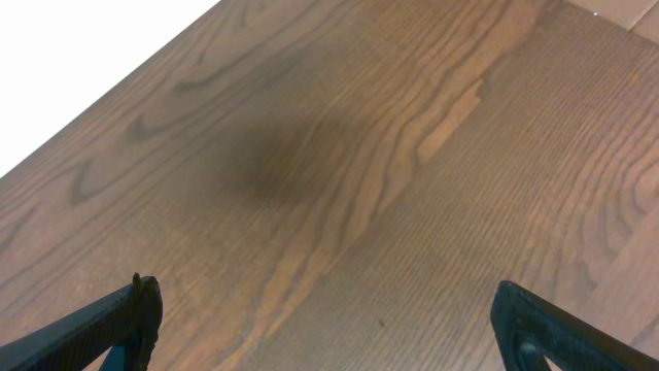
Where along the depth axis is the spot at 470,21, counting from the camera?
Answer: 39.6 centimetres.
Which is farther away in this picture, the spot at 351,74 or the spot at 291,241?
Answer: The spot at 351,74.
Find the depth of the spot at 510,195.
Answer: 31.9 centimetres.
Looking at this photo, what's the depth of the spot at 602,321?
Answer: 27.6 centimetres.
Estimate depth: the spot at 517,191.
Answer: 32.0 centimetres.
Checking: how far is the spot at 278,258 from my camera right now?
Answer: 32.0 centimetres.
